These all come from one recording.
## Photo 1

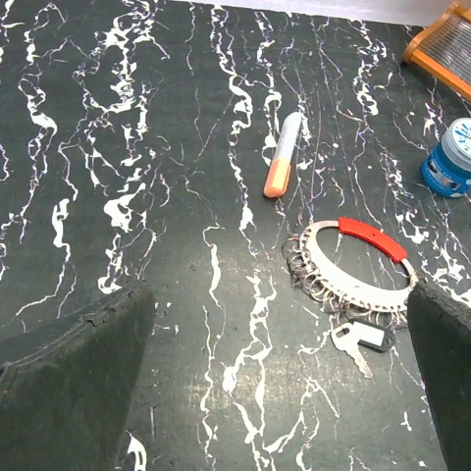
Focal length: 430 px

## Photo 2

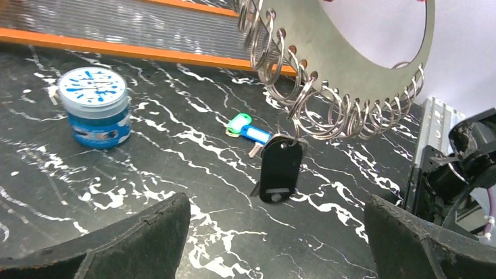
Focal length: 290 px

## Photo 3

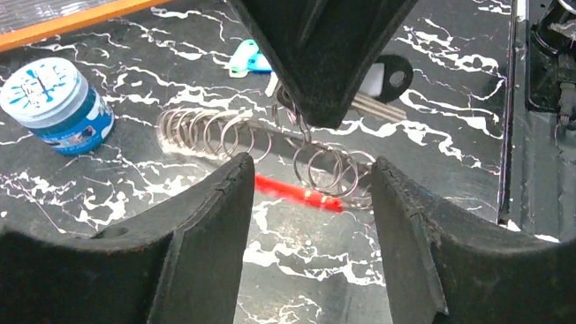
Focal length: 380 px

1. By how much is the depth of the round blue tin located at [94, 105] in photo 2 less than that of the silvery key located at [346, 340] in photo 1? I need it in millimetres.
100
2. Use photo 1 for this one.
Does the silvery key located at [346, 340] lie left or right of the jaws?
right
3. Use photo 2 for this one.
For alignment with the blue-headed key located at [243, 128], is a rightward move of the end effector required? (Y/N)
N
